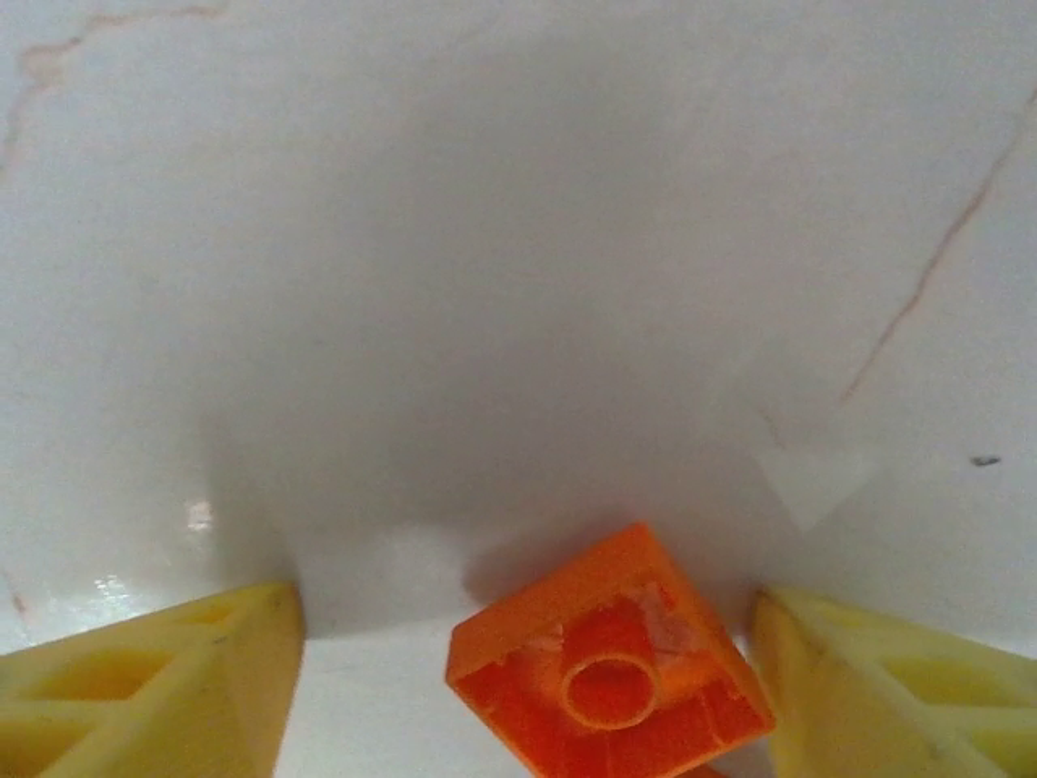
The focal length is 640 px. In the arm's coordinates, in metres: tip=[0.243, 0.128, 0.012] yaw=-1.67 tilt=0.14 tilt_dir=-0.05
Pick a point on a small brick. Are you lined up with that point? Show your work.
Small brick: at (608, 689)
Going straight down, the gripper lands at: (524, 616)
Error right in the picture ≈ 0.010 m
Error up in the picture ≈ -0.002 m
Picture right, in the arm's axes = (cos(yaw), sin(yaw)) = (cos(-1.67), sin(-1.67)) = (-0.099, -0.995)
Picture up, in the arm's axes = (-sin(yaw), cos(yaw)) = (0.995, -0.099)
Move = error right × picture right + error up × picture up = 0.010 × (-0.099, -0.995) + (-0.002) × (0.995, -0.099) = (-0.003, -0.010) m
New position = tip + move = (0.243, 0.128) + (-0.003, -0.010) = (0.240, 0.118) m
Length of the move = √((-0.003)² + (-0.010)²) = 0.010 m
Lined up (within 0.02 m)? 0.010 < 0.02, so yes
